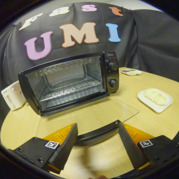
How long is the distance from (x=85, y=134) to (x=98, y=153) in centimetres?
6.1

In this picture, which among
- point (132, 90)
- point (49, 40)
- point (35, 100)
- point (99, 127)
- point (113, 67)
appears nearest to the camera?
point (99, 127)

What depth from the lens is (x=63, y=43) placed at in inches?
24.11

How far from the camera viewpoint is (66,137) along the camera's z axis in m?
0.090

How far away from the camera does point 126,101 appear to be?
290 mm

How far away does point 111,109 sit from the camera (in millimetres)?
260

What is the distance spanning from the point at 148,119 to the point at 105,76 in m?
0.226

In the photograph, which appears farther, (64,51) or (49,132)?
(64,51)

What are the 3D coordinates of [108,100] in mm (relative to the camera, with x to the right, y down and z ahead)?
(76, 50, 327)

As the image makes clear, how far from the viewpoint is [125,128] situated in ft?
0.350

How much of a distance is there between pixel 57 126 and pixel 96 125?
12.8cm

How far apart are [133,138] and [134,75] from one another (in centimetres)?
60.2

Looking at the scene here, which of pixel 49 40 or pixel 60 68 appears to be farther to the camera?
pixel 49 40

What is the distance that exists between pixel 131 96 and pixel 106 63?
192 mm

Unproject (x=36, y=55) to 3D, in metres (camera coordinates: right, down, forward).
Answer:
(-0.515, -0.372, 0.587)

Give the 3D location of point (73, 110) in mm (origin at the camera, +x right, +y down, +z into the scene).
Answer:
(-61, 90, 302)

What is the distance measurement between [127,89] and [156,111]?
0.710ft

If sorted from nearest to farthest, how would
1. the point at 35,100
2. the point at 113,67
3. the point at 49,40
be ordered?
the point at 35,100 → the point at 113,67 → the point at 49,40

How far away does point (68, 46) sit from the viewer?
64.2 centimetres

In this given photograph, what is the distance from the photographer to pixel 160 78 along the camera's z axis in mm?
443

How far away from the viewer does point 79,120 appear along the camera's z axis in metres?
0.238

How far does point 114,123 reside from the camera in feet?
0.531

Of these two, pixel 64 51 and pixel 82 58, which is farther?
pixel 64 51
